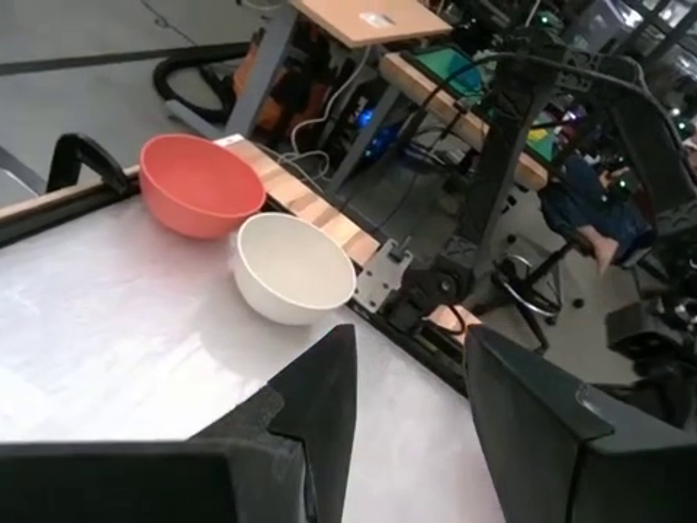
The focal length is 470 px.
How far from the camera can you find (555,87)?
465mm

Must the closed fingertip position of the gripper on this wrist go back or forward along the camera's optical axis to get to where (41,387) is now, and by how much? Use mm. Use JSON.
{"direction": "forward", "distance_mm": 274}

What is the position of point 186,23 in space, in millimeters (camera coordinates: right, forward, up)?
(-1033, 3046, 1520)

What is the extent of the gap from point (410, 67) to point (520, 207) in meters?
2.08

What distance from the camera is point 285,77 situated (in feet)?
7.52

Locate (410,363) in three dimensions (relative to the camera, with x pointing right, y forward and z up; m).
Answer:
(0.084, 0.632, -0.138)

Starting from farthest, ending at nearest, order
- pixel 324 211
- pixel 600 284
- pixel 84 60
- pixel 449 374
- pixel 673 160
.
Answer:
pixel 600 284, pixel 84 60, pixel 324 211, pixel 449 374, pixel 673 160

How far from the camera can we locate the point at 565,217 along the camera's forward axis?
88.07 inches

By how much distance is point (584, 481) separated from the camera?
2.21 inches

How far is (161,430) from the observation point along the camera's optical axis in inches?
15.94

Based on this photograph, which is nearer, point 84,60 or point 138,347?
point 138,347

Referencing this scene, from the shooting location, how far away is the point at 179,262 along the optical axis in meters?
0.55

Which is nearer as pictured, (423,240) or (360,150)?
(360,150)

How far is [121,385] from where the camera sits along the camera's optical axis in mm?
417

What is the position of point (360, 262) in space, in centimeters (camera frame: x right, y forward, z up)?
(2.0, 72.6, -0.1)

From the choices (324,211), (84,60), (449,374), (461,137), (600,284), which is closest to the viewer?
(449,374)

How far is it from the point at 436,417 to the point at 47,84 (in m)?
2.16

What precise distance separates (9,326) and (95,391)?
0.295ft

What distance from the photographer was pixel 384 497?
1.531 feet

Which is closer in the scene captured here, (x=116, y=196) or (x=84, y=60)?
(x=116, y=196)

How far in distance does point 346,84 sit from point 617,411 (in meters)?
2.42

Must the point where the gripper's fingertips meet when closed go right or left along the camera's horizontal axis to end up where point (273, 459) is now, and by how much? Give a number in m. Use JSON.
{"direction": "left", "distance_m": 0.022}

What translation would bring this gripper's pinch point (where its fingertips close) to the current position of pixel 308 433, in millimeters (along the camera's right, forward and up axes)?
(-20, -48, -2)

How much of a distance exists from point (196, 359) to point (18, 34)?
7.800ft

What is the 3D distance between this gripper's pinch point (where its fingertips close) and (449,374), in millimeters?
554

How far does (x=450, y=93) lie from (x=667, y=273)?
60.37 inches

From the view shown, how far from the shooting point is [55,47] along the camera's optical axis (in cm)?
220.6
